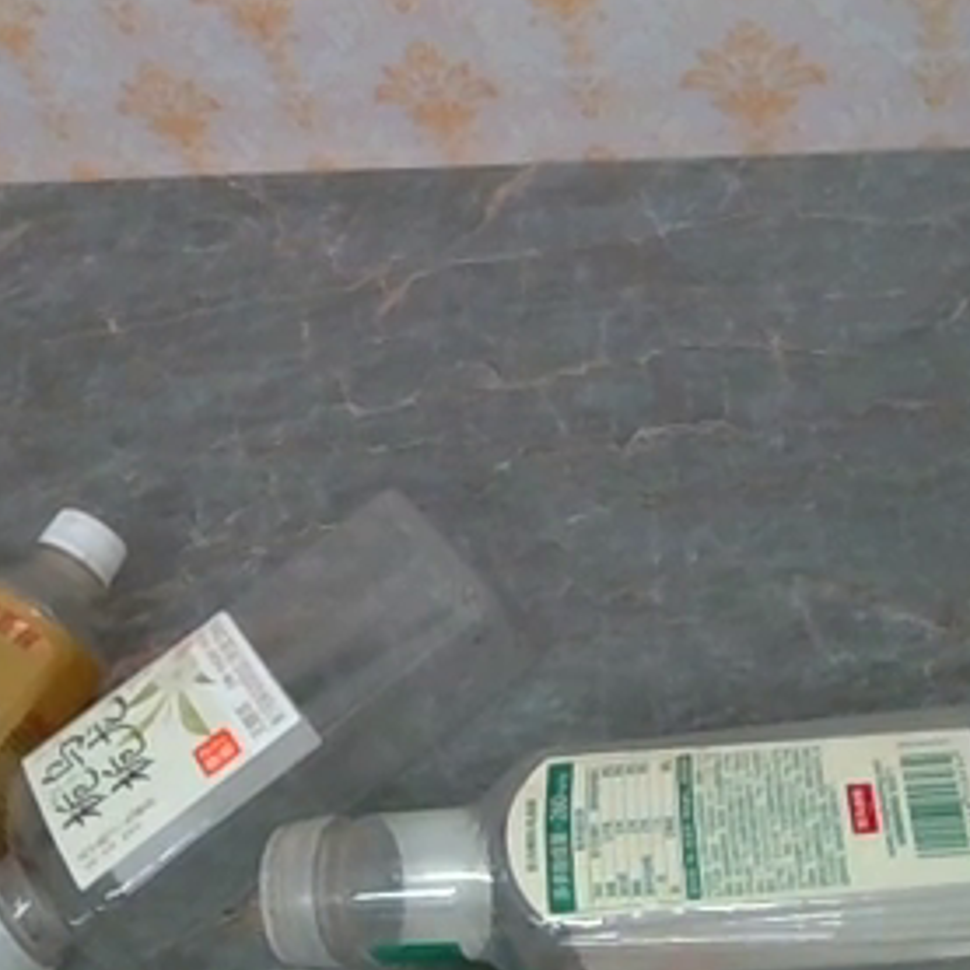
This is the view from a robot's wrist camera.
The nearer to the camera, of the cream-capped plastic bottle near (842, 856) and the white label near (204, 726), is the cream-capped plastic bottle.
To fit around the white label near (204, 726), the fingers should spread 8.0 cm.
